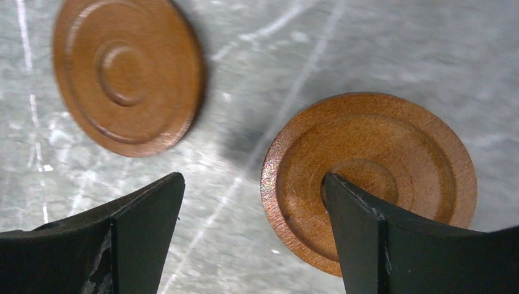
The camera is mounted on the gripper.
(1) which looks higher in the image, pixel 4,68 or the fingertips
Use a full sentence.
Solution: Pixel 4,68 is higher in the image.
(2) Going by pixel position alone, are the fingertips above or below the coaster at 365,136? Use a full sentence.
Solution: In the camera image, the fingertips are below the coaster at 365,136.
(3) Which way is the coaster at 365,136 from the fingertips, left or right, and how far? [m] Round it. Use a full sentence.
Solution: With respect to the gripper tips, the lateral displacement of the coaster at 365,136 is 0.06 meters right.
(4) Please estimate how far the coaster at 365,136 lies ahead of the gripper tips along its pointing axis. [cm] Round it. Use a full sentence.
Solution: Moving straight along its axis, the tool tip reaches the level of the coaster at 365,136 after 1 centimeter.
